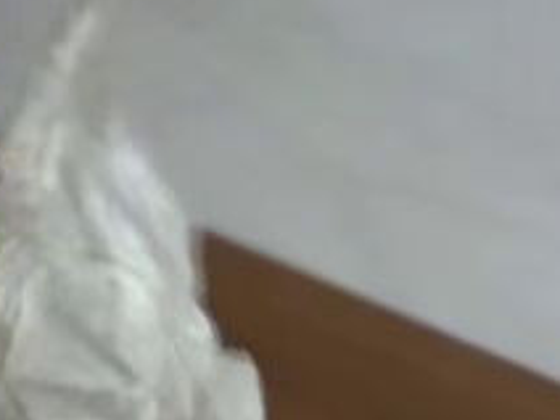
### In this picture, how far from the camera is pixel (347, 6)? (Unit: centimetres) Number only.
37.8

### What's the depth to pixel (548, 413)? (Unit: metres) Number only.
0.497

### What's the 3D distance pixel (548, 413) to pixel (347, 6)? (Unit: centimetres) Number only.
26.1

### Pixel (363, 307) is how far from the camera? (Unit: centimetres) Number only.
49.0

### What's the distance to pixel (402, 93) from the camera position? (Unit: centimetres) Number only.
40.2

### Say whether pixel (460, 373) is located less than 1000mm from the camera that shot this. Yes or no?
Yes.

